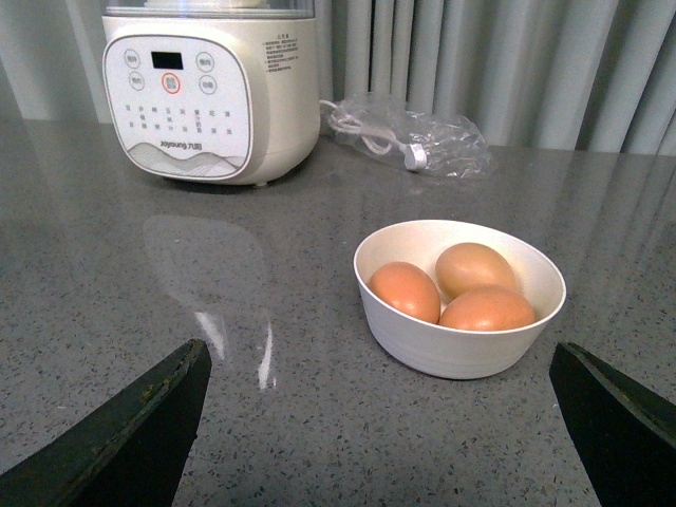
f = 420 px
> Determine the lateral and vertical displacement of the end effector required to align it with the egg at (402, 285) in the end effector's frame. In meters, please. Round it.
Right: 0.03 m, down: 0.06 m
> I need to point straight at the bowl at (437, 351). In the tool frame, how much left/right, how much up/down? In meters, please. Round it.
Right: 0.04 m, down: 0.07 m
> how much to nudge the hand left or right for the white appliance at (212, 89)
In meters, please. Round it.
Left: 0.12 m
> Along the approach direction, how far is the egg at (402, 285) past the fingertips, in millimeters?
121 mm
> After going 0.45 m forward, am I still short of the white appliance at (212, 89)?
No
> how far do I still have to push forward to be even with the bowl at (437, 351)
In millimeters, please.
81 mm
